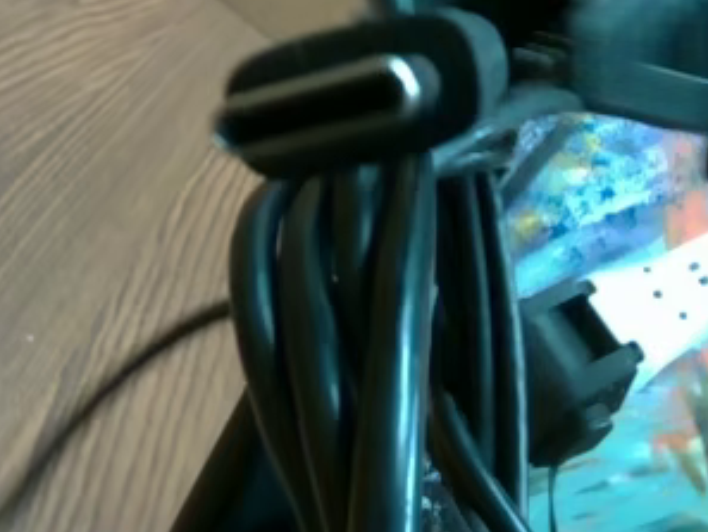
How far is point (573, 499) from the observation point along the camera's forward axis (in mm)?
1299

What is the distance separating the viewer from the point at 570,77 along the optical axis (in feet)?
0.44

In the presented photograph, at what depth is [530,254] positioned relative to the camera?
1.07m

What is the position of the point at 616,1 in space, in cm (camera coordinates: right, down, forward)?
(4.7, -4.7, 13.4)

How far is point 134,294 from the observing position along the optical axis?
1.540 ft

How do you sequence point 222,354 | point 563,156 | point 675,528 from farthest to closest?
point 675,528 > point 563,156 > point 222,354

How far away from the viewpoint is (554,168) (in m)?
1.00

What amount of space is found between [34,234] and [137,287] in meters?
0.07

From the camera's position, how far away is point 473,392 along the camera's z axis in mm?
116

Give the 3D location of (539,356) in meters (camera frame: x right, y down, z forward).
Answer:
(0.101, 0.049, 0.417)

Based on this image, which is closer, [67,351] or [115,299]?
[67,351]

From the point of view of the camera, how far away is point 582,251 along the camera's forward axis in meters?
1.05

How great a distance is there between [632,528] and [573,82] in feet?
4.43

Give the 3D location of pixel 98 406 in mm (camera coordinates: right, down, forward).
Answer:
(-127, 70, 396)

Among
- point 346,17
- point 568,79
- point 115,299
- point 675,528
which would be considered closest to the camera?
point 568,79

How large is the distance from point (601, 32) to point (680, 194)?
0.95 m

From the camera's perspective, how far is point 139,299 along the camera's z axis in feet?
1.54

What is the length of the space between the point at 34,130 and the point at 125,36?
8.11 inches

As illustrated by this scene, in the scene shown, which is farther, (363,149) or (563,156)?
(563,156)

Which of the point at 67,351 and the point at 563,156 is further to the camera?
the point at 563,156

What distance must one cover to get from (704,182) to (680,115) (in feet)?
3.06

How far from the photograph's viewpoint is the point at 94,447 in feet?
1.24

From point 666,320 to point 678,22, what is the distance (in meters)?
0.32
